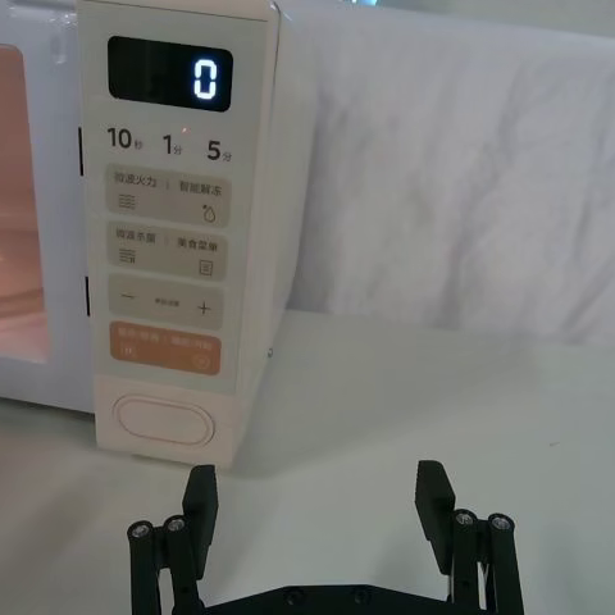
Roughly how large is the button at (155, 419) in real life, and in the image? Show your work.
Actual span ≈ 5.7 cm
Endpoints: (114, 412), (213, 429)
Span in the image = √((213 − 114)² + (429 − 412)²) = 100 px
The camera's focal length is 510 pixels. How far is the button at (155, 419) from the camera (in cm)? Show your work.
Depth = focal length × actual span ÷ span in the image = 510 × 5.7 ÷ 100 = 29.1 cm
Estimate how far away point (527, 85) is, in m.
0.509
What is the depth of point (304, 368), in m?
0.429
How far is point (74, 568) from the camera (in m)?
0.234
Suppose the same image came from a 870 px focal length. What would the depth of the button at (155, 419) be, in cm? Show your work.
Depth = focal length × actual span ÷ span in the image = 870 × 5.7 ÷ 100 = 49.6 cm
